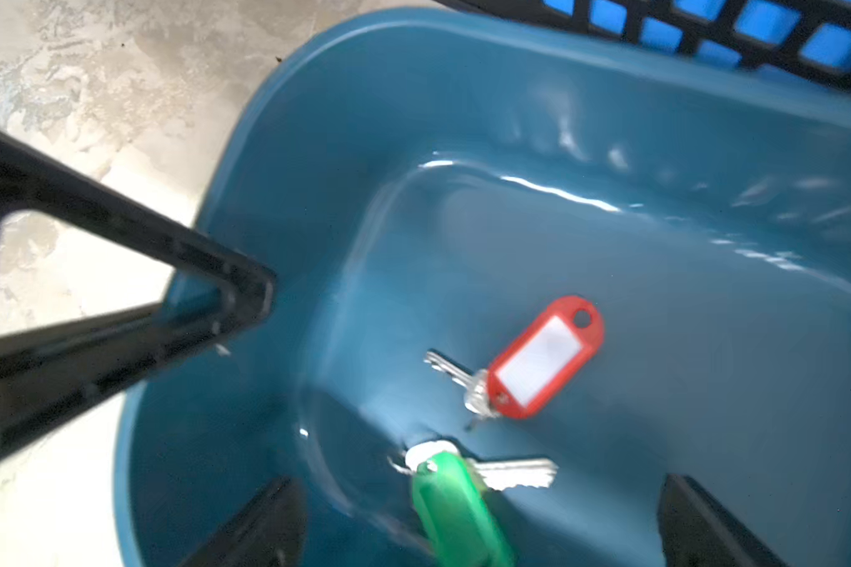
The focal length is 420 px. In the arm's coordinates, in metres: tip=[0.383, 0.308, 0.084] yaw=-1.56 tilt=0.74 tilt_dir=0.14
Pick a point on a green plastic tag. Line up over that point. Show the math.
Green plastic tag: pixel (476, 560)
Where the gripper would land: (502, 459)
Offset right in the image ≈ -0.009 m
Offset up in the image ≈ -0.031 m
Image right, in the arm's axes = (cos(yaw), sin(yaw)) = (cos(-1.56), sin(-1.56)) = (0.011, -1.000)
Image up, in the arm's axes = (-sin(yaw), cos(yaw)) = (1.000, 0.011)
Move = offset right * image right + offset up * image up = -0.009 * (0.011, -1.000) + (-0.031) * (1.000, 0.011) = (-0.031, 0.009) m
Goal = tip + move = (0.383, 0.308) + (-0.031, 0.009) = (0.352, 0.317) m
Distance to move = sqrt((-0.031)^2 + 0.009^2) = 0.032 m
Lined up to begin with (within 0.02 m)? 0.032 >= 0.02, so no
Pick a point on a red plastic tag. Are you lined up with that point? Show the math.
Red plastic tag: pixel (559, 341)
Where the gripper would land: (502, 459)
Offset right in the image ≈ 0.022 m
Offset up in the image ≈ 0.040 m
Image right, in the arm's axes = (cos(yaw), sin(yaw)) = (cos(-1.56), sin(-1.56)) = (0.011, -1.000)
Image up, in the arm's axes = (-sin(yaw), cos(yaw)) = (1.000, 0.011)
Move = offset right * image right + offset up * image up = 0.022 * (0.011, -1.000) + 0.040 * (1.000, 0.011) = (0.040, -0.022) m
Goal = tip + move = (0.383, 0.308) + (0.040, -0.022) = (0.423, 0.286) m
Distance to move = sqrt(0.040^2 + (-0.022)^2) = 0.046 m
Lined up (within 0.02 m)? 0.046 >= 0.02, so no
